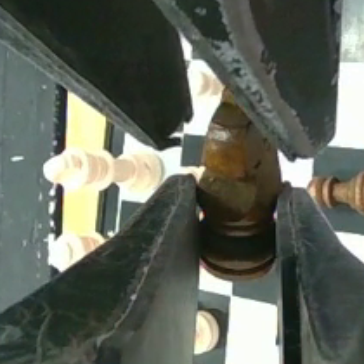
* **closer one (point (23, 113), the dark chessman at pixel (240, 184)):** dark chessman at pixel (240, 184)
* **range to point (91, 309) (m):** 0.086
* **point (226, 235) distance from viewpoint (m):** 0.137
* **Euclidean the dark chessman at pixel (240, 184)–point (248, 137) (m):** 0.009
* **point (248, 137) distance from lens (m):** 0.130
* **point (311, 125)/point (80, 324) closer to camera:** point (80, 324)
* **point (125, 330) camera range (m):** 0.079
